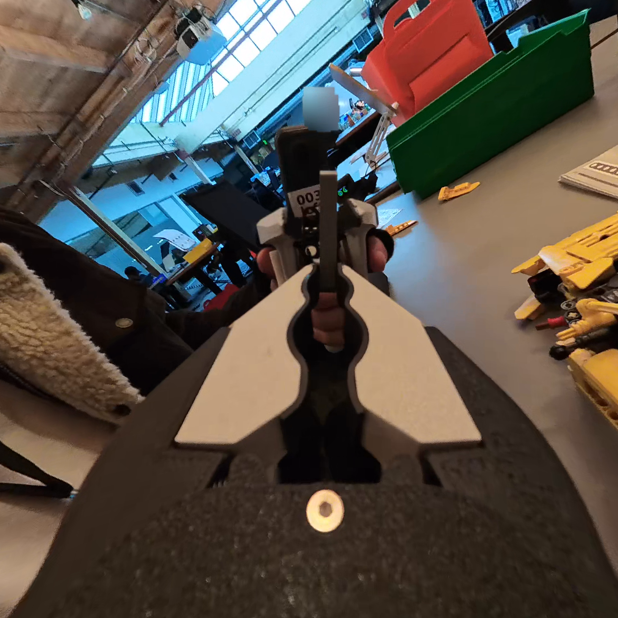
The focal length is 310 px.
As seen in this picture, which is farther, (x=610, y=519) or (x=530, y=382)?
(x=530, y=382)

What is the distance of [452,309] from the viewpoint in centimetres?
26.9

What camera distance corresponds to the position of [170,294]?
12.585 feet

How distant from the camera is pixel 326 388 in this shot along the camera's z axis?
0.862 feet

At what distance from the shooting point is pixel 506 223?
31.1 centimetres

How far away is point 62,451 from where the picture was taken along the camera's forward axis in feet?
0.836

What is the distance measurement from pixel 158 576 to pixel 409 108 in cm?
112.9

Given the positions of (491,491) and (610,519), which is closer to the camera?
(491,491)

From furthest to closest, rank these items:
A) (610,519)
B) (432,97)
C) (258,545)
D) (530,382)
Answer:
(432,97)
(530,382)
(610,519)
(258,545)

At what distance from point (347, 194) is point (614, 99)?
1.942 ft

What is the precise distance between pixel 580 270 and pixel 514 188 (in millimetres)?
248

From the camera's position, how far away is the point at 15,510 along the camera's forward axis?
0.223 metres

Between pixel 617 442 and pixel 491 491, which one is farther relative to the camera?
pixel 617 442

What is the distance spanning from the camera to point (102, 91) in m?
4.385

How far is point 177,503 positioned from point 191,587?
1.5 centimetres

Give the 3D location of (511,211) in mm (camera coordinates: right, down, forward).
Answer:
(229, -111, 321)

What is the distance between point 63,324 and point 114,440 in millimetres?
253

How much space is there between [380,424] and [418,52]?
1099 mm

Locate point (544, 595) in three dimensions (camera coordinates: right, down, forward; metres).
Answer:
(0.032, 0.038, 0.040)

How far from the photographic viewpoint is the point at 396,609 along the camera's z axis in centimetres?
4.0

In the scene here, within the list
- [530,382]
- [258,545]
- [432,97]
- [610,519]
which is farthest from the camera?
[432,97]

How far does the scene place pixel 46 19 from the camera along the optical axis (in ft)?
10.914

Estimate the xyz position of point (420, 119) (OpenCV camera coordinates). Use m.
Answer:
(0.236, -0.395, 0.603)
